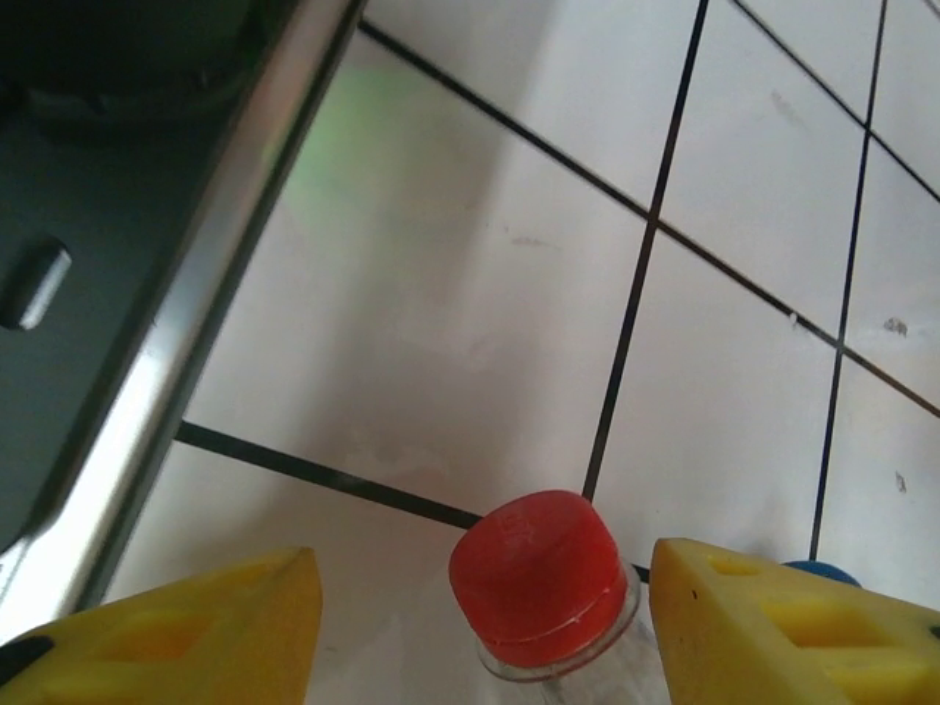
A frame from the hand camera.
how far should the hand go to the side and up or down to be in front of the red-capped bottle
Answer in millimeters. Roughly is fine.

10 right, 1 down

